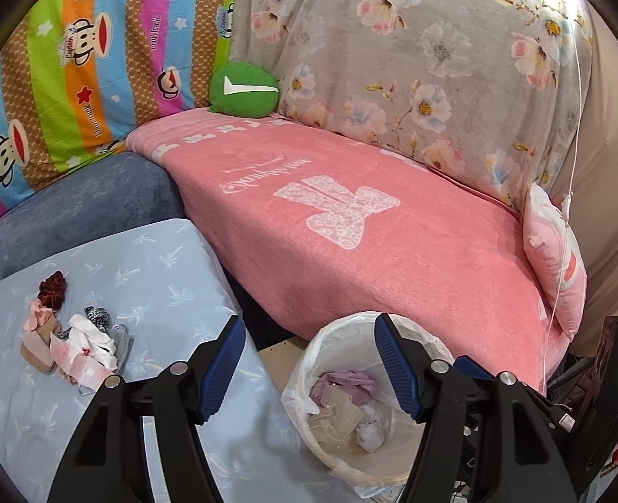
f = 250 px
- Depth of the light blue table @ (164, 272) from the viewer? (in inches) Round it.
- 15 in
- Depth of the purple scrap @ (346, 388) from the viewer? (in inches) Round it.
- 16 in
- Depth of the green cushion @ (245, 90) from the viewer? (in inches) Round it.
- 38 in
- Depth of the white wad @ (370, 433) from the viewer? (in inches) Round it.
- 14 in
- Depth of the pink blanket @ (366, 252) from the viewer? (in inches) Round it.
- 17 in
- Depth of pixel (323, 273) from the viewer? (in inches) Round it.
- 16 in
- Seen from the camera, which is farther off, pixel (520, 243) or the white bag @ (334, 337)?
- pixel (520, 243)
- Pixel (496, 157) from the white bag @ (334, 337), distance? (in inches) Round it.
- 32 in
